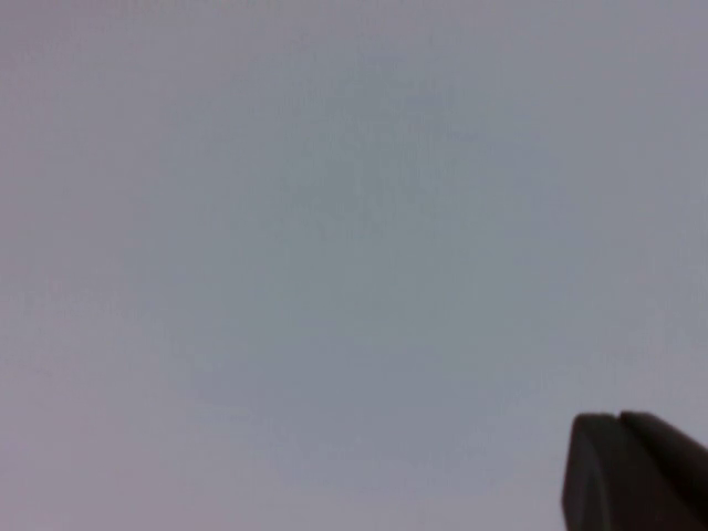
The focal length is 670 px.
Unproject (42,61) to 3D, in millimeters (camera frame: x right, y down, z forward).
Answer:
(-150, -106, 328)

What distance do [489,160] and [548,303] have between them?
73mm

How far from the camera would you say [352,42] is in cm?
31.6

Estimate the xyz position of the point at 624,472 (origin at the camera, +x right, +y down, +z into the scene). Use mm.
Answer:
(37, 26, 93)

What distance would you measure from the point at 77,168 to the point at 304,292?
12.7 centimetres

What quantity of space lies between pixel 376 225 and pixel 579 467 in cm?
22.0

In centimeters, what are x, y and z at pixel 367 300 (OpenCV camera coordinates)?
(0.8, 1.0, 32.6)

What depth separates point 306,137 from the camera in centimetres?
32.1

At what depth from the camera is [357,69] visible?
0.316 metres

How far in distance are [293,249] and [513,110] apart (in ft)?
0.401

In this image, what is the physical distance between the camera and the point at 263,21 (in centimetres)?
31.9

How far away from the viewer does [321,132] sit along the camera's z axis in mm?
320

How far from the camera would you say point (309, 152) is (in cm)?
32.2

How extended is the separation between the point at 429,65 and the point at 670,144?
11.6 centimetres

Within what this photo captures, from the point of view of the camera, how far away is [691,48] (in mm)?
308

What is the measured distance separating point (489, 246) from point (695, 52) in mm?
127

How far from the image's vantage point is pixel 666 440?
10.2cm

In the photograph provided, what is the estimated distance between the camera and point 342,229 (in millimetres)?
323
